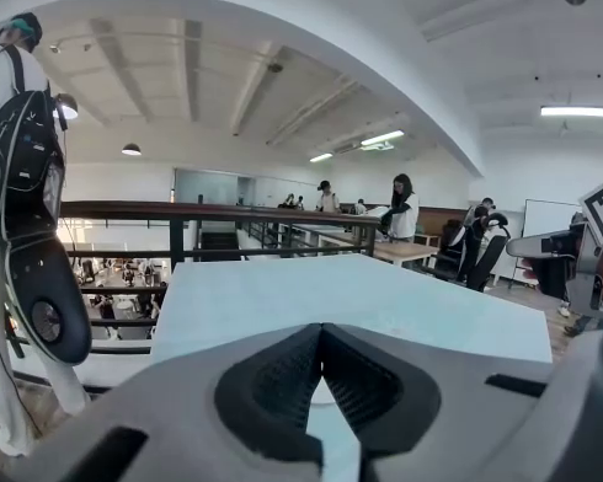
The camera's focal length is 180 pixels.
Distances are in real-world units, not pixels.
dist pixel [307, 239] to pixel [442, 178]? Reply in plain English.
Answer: My estimate is 12.0 feet.
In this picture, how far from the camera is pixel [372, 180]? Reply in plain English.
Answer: It's roughly 17.4 feet from the lens.
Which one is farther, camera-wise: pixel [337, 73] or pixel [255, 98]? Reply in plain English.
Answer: Pixel [255, 98] is the farther one.
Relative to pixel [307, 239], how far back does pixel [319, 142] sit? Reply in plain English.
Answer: 8.9 feet farther.
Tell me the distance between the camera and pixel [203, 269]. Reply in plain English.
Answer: 2.1 feet.
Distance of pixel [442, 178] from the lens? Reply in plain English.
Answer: Around 11.7 feet.
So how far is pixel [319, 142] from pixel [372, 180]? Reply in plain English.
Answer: 6.9 feet or so.
